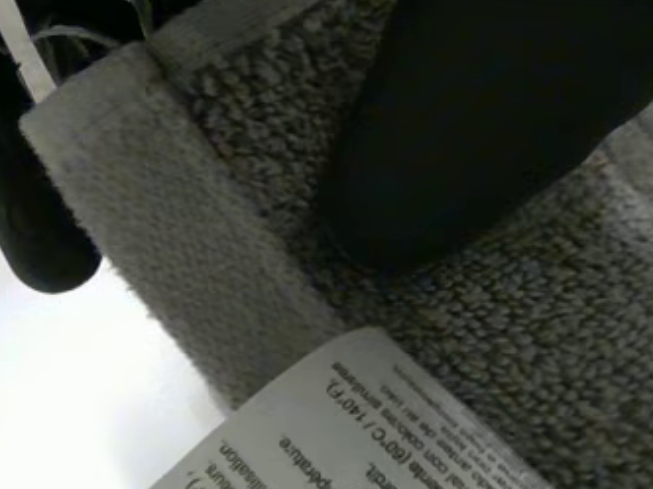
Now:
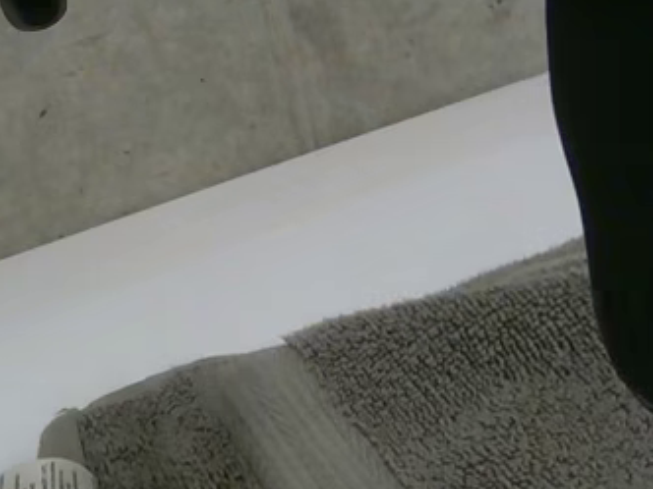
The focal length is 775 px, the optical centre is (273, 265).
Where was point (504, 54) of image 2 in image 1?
out of view
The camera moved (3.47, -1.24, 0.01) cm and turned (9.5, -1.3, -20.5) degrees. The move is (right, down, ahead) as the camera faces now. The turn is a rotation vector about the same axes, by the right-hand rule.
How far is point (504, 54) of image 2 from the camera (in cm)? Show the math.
In image 1: out of view, so can't triangulate
Estimated depth ≈ 73.0 cm
